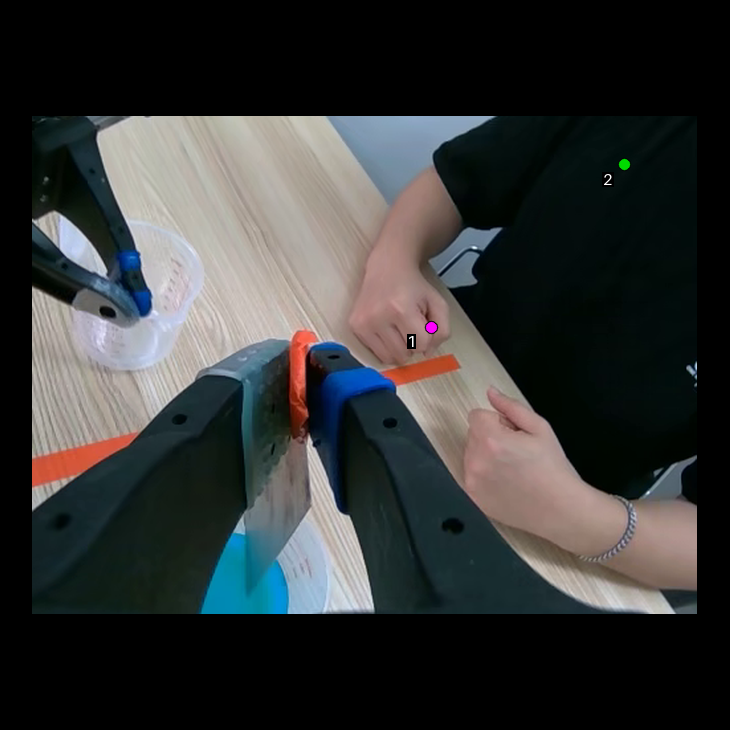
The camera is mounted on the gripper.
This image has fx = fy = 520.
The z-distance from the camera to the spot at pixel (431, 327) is 51 cm.
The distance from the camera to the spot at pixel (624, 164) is 51 cm.
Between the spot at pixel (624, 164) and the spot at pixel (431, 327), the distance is 25 cm.
